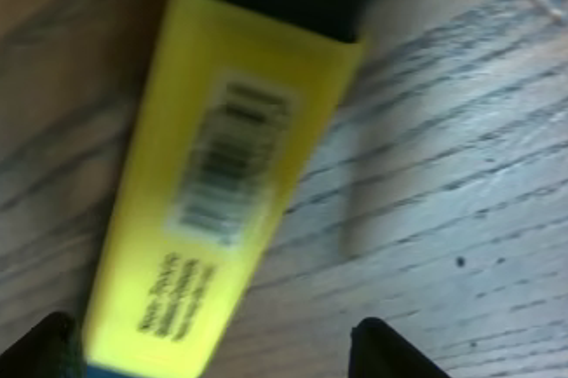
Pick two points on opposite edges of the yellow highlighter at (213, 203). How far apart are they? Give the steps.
Real size ≈ 2.6 cm
Opposite edges: (122, 179), (278, 221)
Size in pixels = √((278 - 122)² + (221 - 179)²) = 162 px
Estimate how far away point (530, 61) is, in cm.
8.6
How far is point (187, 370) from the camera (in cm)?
10.7
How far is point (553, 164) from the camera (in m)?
0.10
